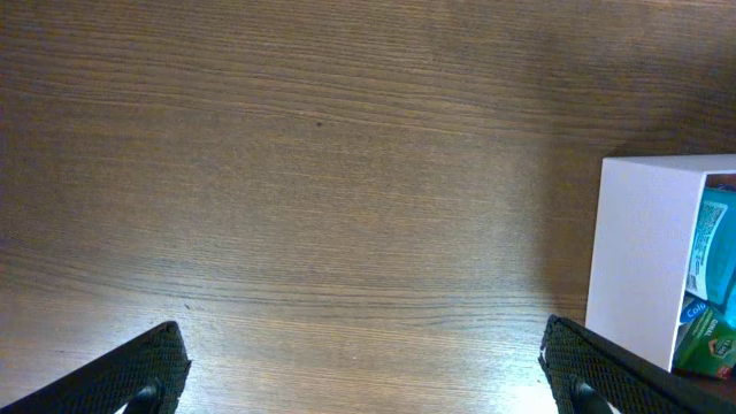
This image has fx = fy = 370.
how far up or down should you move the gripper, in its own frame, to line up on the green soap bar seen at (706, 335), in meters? 0.150 down
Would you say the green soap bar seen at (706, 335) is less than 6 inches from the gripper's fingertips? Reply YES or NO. NO
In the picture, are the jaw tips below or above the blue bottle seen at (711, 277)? below
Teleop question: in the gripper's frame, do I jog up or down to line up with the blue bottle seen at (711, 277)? down
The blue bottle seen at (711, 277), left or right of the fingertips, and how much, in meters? 0.196 to the right
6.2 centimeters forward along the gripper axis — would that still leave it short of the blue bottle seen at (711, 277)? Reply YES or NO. YES
